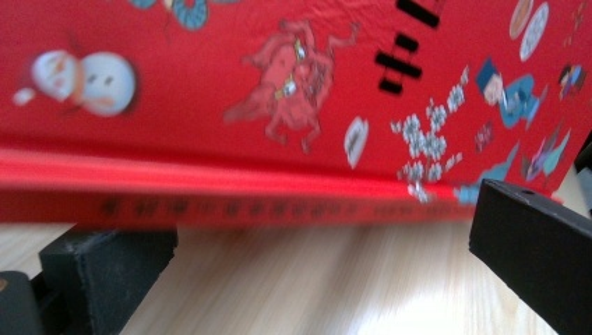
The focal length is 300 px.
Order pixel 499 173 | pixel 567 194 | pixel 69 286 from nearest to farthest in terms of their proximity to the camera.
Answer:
pixel 69 286, pixel 499 173, pixel 567 194

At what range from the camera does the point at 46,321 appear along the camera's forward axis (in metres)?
0.050

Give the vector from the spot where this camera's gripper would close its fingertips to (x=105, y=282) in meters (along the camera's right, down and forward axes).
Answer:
(-0.046, 0.015, -0.056)

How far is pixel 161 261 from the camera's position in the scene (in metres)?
0.078

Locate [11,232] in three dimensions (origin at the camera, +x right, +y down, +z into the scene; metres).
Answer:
(-0.135, 0.031, 0.143)

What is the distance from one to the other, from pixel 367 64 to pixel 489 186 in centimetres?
4.6

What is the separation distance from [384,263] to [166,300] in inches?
4.43

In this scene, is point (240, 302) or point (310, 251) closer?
point (240, 302)

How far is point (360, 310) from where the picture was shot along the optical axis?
147 millimetres

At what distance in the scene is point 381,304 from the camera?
15.2 cm

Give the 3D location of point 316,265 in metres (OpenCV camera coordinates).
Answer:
(0.011, 0.052, 0.160)

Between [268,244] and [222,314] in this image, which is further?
[268,244]

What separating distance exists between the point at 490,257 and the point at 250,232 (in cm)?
11.5

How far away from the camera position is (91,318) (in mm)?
55

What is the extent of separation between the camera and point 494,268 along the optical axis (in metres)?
0.078

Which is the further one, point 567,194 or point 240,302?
point 567,194

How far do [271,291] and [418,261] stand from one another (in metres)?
0.086

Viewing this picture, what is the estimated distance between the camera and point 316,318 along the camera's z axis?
14.1 cm

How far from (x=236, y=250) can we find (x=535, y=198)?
128 mm

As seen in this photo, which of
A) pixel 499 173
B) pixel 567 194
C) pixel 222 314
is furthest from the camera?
pixel 567 194

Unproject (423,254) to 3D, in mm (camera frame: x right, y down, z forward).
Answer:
(75, 51, 177)

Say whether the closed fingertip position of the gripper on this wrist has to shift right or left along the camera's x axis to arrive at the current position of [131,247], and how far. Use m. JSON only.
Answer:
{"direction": "left", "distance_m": 0.045}

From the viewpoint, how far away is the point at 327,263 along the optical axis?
0.162 m

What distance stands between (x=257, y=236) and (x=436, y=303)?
0.329 ft

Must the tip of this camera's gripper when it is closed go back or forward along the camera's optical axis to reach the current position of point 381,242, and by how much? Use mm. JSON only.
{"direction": "forward", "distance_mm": 64}

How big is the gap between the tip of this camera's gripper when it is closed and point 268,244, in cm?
6.4

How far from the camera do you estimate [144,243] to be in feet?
0.230
